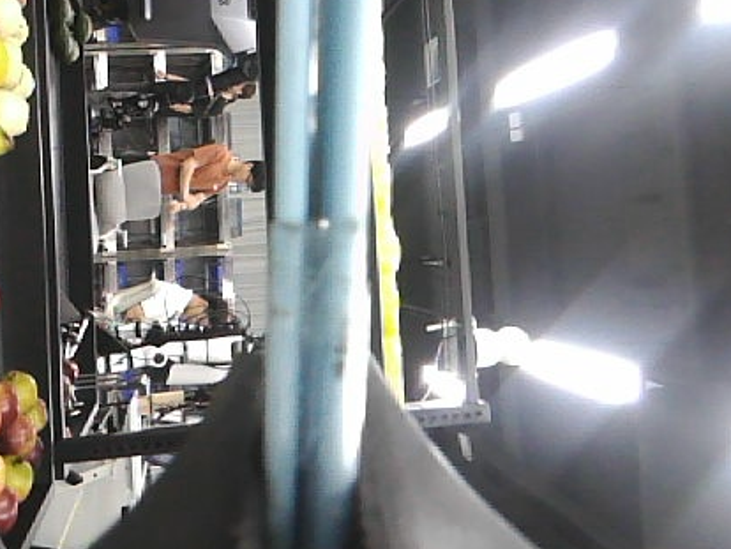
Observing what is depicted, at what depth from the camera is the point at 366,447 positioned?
0.094 meters

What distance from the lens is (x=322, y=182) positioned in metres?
0.082

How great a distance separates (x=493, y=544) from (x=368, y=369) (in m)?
0.034

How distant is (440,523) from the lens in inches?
3.17

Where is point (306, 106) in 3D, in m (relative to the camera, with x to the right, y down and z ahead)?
(-0.005, -0.016, 0.080)

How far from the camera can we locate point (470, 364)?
6.123 ft

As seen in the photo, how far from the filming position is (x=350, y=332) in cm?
8.8

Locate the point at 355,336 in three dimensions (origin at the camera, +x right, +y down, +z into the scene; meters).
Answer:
(-0.001, 0.006, 0.089)

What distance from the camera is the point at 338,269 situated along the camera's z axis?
0.084m

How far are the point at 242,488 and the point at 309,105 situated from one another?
0.123 ft

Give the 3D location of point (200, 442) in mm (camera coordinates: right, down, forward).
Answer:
(-17, 17, 93)

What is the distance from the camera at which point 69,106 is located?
2237mm

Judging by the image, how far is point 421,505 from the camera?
8.4 cm

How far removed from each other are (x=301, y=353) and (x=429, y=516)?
1.9cm

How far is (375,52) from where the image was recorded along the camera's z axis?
81 millimetres

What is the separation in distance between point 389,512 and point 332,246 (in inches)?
0.99

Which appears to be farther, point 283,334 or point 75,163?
point 75,163

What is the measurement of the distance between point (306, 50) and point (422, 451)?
42 millimetres
